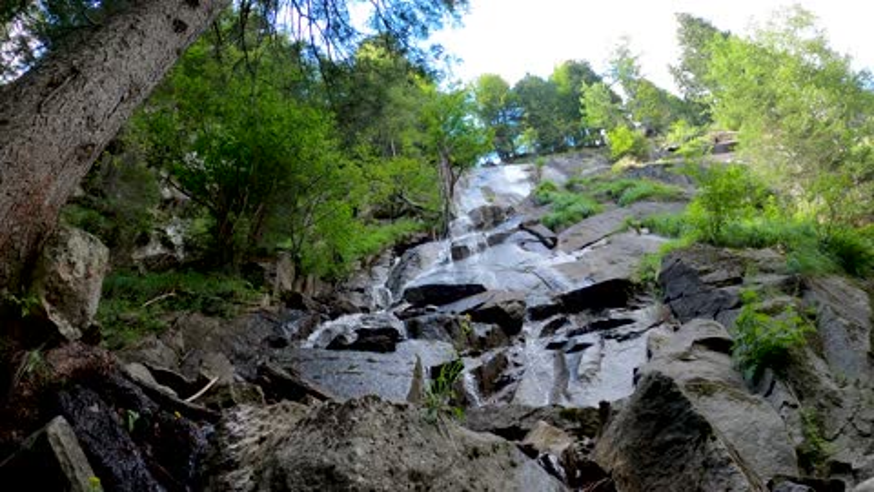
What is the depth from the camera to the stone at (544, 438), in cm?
396.8
